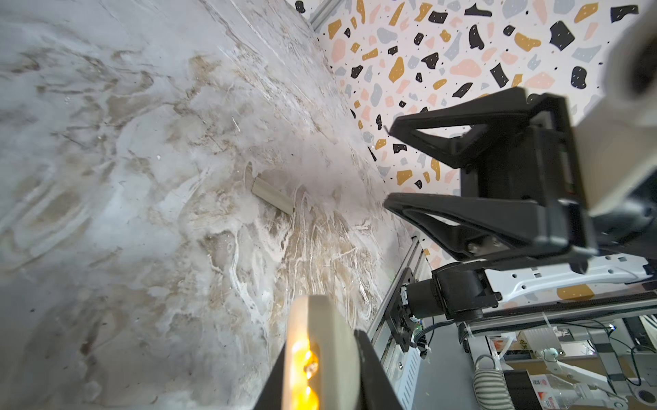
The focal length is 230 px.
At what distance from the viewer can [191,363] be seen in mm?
159

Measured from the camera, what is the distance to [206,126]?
0.245m

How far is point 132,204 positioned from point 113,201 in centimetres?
1.1

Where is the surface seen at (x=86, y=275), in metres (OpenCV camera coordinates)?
(-0.140, 0.032, 0.135)

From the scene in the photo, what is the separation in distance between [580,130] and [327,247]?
0.264 m

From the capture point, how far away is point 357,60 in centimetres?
72.9

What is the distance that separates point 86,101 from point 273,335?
22.8 centimetres

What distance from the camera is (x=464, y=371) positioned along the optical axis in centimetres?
61.4

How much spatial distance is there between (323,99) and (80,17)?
42.4cm

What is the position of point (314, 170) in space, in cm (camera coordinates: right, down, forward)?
(-1.7, -7.1, 38.8)

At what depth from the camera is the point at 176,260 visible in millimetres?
175

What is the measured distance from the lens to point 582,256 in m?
0.120

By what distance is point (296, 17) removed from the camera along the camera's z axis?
627mm

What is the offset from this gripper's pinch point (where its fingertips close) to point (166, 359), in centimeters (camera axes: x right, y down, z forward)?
(-10.1, 3.6, 5.5)

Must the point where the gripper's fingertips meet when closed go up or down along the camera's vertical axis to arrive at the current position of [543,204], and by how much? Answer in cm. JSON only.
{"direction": "up", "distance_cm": 5.7}

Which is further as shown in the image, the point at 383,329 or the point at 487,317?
the point at 487,317

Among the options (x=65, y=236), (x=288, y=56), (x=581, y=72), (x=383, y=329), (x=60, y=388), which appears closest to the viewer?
(x=60, y=388)

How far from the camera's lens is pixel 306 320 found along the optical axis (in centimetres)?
6.7

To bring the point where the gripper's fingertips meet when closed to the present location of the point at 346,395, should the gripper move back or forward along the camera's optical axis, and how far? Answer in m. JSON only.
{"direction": "back", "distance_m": 0.035}

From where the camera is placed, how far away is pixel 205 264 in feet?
0.628

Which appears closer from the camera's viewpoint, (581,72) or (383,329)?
(383,329)

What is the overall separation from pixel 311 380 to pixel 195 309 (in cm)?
15.1

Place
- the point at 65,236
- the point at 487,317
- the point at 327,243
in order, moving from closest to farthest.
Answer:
the point at 65,236 → the point at 327,243 → the point at 487,317

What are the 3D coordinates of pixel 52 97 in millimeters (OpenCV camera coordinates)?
(-181, -74, 154)

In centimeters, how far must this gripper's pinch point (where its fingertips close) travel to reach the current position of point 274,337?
14.1

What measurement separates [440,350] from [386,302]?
251 mm
